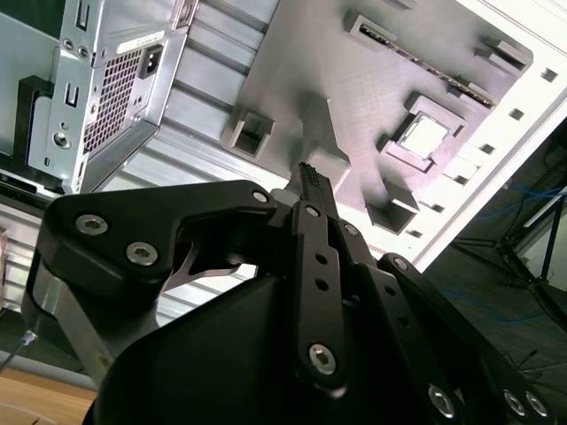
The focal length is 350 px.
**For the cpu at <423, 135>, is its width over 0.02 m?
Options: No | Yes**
Yes

